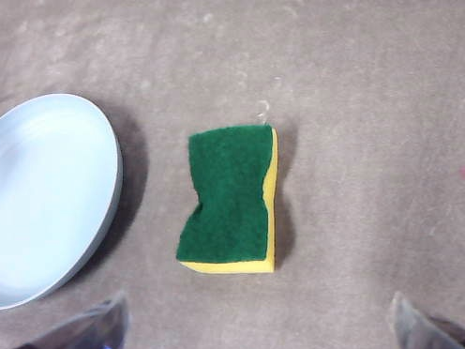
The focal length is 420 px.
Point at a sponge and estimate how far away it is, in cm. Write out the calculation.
Location: (229, 199)
Edges: (225, 273), (230, 126)
Size in the image = √((230 - 225)² + (273 - 126)²) = 147 px
Actual size ≈ 10.3 cm
Distance from the camera = focal length · actual size / size in the image = 420 · 10.3 / 147 = 29.4 cm
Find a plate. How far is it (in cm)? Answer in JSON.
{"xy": [35, 197], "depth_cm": 39.0}
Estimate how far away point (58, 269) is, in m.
0.351
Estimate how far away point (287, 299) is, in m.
0.286
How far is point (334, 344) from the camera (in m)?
0.266
